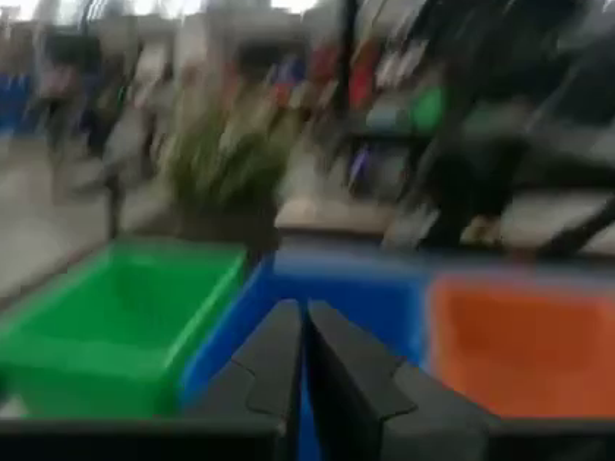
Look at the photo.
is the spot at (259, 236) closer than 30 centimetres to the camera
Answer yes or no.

no

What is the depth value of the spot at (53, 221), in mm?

2930 millimetres

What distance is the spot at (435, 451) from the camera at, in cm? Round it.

5 centimetres

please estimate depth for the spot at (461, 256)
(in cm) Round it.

63 centimetres

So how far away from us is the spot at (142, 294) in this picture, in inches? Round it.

15 inches

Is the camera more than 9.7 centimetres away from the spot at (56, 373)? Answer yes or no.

yes

